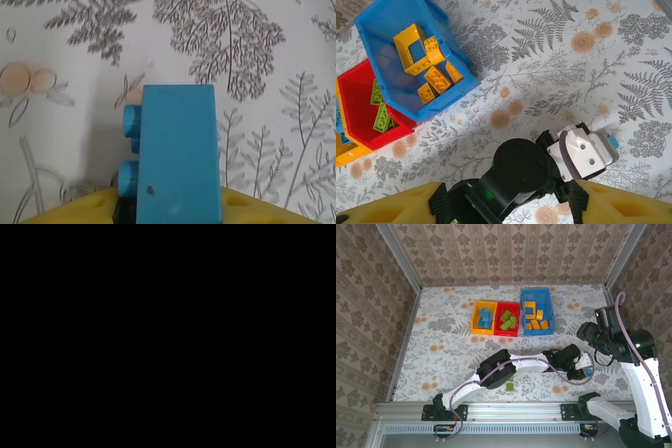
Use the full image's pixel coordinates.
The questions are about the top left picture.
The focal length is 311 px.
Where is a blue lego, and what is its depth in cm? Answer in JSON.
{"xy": [176, 168], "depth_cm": 7.3}
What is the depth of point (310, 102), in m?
0.126
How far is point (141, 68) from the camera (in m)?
0.121
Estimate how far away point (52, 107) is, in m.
0.108
